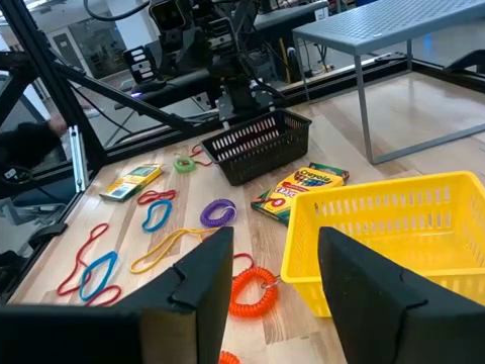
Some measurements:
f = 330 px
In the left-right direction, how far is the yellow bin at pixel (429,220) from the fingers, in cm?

15.6 cm to the right

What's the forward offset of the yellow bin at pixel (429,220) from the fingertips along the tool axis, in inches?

6.7 in

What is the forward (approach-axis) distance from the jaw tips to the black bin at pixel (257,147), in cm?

35.6 cm

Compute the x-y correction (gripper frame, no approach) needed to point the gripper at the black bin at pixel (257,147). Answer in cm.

0.5 cm to the right, then 5.9 cm down

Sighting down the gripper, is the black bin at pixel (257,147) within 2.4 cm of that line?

Nope

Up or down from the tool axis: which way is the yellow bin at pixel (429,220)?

Down

